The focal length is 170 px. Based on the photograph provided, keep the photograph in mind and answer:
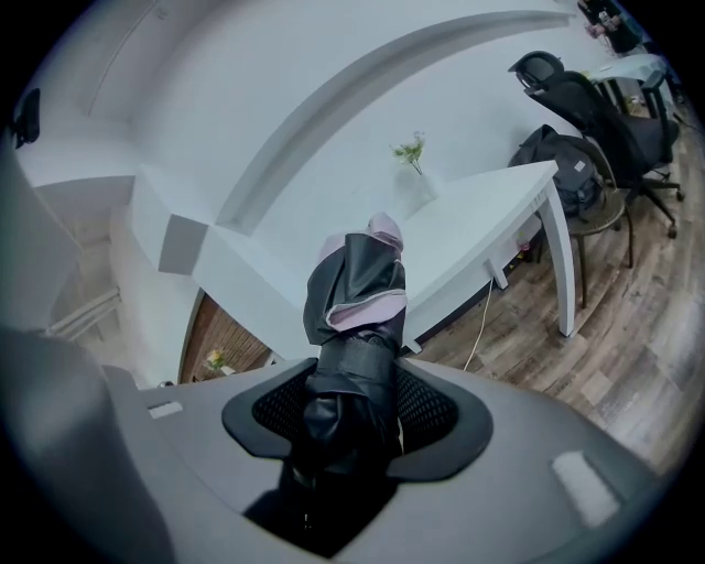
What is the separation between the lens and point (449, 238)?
0.372 m

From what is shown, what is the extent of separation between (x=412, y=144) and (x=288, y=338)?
1.141 metres

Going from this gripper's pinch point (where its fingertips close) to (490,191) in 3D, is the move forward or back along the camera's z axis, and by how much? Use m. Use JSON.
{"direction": "forward", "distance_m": 0.244}

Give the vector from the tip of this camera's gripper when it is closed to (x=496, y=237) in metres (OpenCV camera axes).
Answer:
(0.293, -0.138, 0.162)

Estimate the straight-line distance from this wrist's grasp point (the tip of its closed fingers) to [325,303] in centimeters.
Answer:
3.9

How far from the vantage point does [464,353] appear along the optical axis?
2.708 ft

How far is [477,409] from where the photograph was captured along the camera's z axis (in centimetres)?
4.8

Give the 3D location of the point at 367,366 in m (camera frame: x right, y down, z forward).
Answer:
(0.008, 0.054, 0.096)

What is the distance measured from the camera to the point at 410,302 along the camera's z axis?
1.072 feet

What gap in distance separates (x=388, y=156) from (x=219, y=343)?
2.021 meters

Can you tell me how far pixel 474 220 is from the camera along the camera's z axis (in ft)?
1.093

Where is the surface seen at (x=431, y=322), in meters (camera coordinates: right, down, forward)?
(0.525, 0.289, 1.052)

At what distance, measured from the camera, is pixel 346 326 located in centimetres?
10.3

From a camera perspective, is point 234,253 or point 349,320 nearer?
point 349,320

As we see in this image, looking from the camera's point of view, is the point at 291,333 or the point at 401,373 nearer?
the point at 401,373

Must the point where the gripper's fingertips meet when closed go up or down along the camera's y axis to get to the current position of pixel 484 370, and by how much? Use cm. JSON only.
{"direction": "down", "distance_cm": 41.5}

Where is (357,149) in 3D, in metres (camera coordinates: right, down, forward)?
(0.017, -0.647, 0.700)

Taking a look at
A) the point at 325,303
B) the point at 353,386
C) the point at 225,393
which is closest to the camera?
the point at 225,393

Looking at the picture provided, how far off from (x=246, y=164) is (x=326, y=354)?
908mm

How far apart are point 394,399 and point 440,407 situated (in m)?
0.041

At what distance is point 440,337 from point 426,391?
1164 mm

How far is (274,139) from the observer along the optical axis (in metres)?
0.593

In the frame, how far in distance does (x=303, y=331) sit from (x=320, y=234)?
1.797 ft

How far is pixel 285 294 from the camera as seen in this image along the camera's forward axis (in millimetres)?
826

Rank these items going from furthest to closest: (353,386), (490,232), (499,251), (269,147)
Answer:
(499,251), (269,147), (490,232), (353,386)

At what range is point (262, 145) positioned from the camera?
572mm

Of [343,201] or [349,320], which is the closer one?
[349,320]
